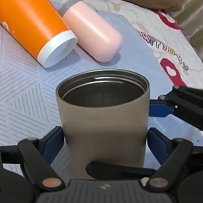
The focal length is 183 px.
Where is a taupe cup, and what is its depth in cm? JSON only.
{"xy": [104, 117], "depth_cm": 10.9}
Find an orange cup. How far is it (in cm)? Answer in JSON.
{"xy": [28, 17], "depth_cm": 20.4}
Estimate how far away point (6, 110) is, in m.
0.182
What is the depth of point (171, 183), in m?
0.059
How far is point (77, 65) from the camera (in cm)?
27.6
